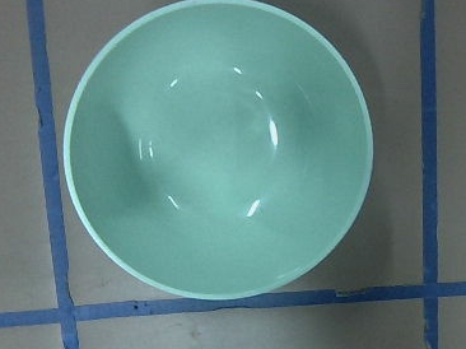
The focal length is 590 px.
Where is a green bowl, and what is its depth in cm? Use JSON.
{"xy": [219, 149], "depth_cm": 36.2}
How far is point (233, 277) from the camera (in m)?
0.32
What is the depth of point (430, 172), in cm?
38.7
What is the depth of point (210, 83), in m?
0.35
